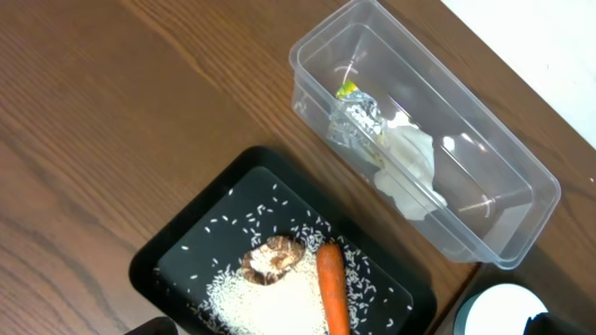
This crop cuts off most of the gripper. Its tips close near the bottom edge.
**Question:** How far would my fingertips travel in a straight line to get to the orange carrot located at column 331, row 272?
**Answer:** 296 millimeters.

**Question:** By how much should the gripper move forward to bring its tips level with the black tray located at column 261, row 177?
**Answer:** 318 millimeters.

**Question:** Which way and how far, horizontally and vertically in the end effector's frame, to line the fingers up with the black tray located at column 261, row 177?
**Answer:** 104 millimeters left, then 84 millimeters down.

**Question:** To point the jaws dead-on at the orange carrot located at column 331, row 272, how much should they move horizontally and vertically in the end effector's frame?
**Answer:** 23 millimeters left, then 163 millimeters down.

